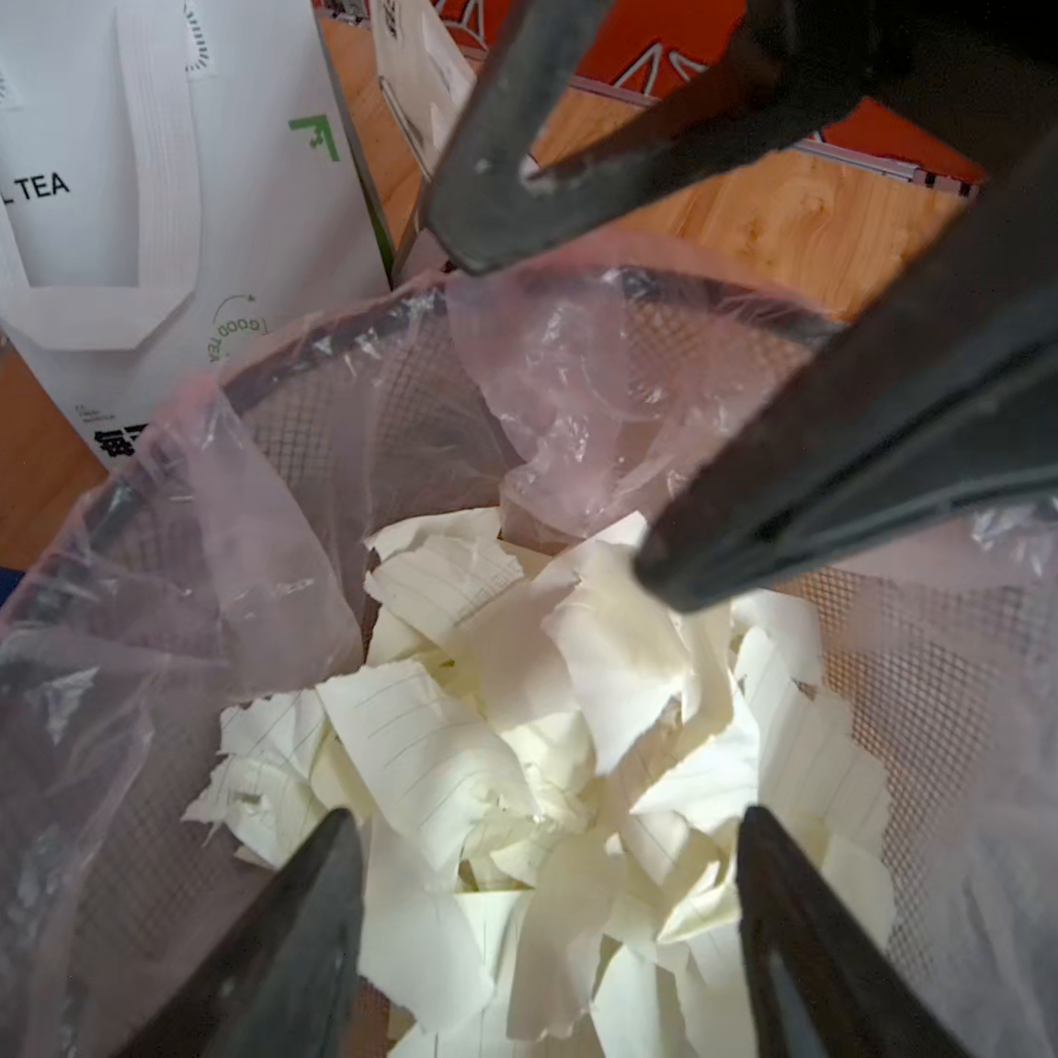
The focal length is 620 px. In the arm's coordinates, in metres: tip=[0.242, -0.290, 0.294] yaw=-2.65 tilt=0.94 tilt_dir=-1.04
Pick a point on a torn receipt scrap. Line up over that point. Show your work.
Torn receipt scrap: pixel (559, 730)
Spot straight below the gripper: (566, 832)
Error right in the picture ≈ -0.002 m
Error up in the picture ≈ 0.028 m
Picture right, in the arm's axes = (cos(yaw), sin(yaw)) = (cos(-2.65), sin(-2.65)) = (-0.882, -0.472)
Picture up, in the arm's axes = (-sin(yaw), cos(yaw)) = (0.472, -0.882)
Move = error right × picture right + error up × picture up = -0.002 × (-0.882, -0.472) + 0.028 × (0.472, -0.882) = (0.015, -0.024) m
Target = tip + move = (0.242, -0.290) + (0.015, -0.024) = (0.257, -0.314) m
Length of the move = √(0.015² + (-0.024)²) = 0.028 m
Lined up before moving (within 0.02 m)? 0.028 ≥ 0.02, so no
